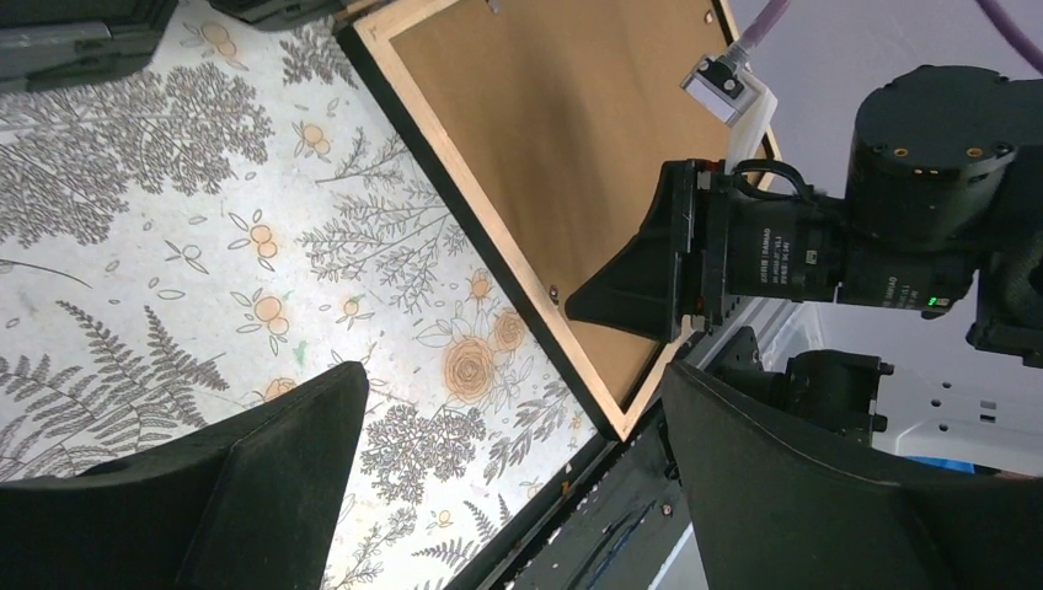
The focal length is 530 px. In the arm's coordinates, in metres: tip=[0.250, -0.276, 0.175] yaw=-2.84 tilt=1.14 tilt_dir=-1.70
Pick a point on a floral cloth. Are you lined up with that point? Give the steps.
Floral cloth: pixel (236, 251)
Where the gripper would land if it went straight down: (301, 360)
Gap right in the picture ≈ -0.033 m
Gap up in the picture ≈ 0.051 m
Picture right, in the arm's axes = (cos(yaw), sin(yaw)) = (cos(-2.84), sin(-2.84)) = (-0.955, -0.297)
Picture up, in the arm's axes = (-sin(yaw), cos(yaw)) = (0.297, -0.955)
Move = gap right · picture right + gap up · picture up = -0.033 · (-0.955, -0.297) + 0.051 · (0.297, -0.955) = (0.047, -0.039) m
Goal = tip + move = (0.250, -0.276) + (0.047, -0.039) = (0.297, -0.315) m
Distance to move = √(0.047² + (-0.039)²) = 0.061 m
Lined up (within 0.02 m)? 0.061 ≥ 0.02, so no
